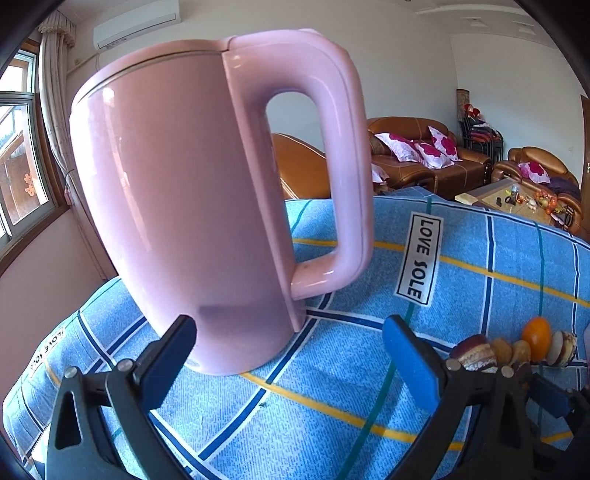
[request] Work out which of the spot at 379,309 and the spot at 212,192 is closer to the camera. Answer in JSON.
[reply] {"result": "spot at 212,192"}
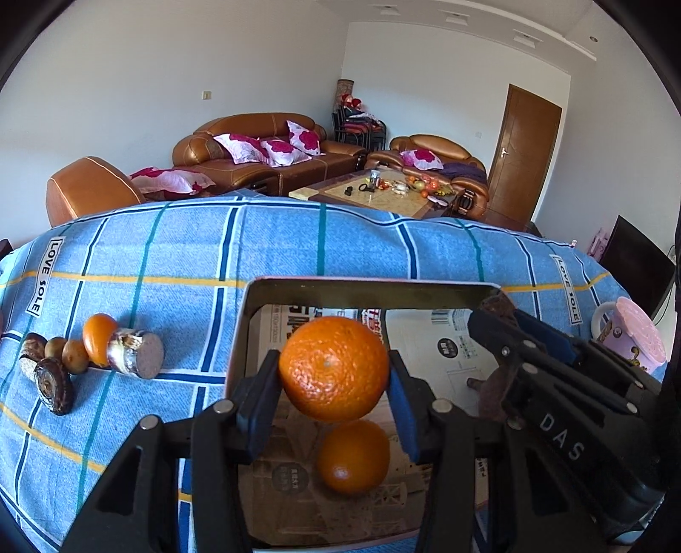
[request] Work out which of the spot at 243,139 and the spot at 399,164 is closer to the camera. Answer in JSON.
[reply] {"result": "spot at 243,139"}
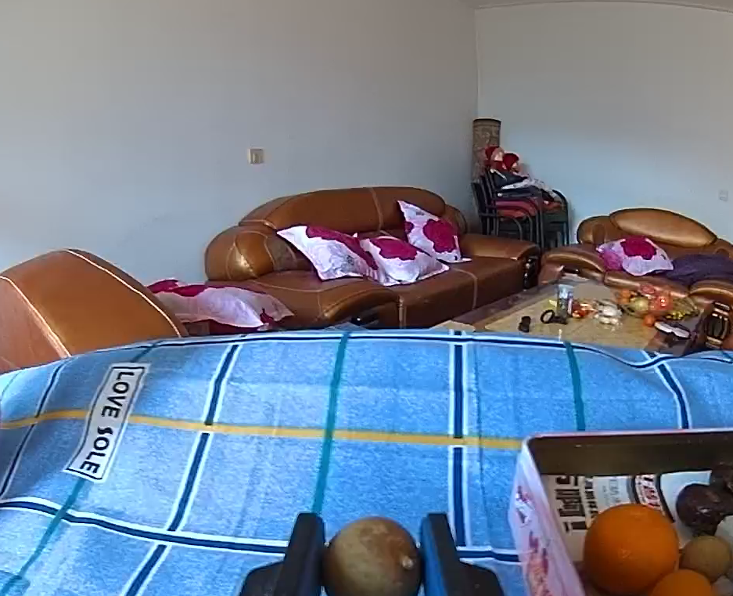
[request] Work out which of the spot at 640,568 and the spot at 294,1 is closer to the camera. Answer in JSON.
[reply] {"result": "spot at 640,568"}
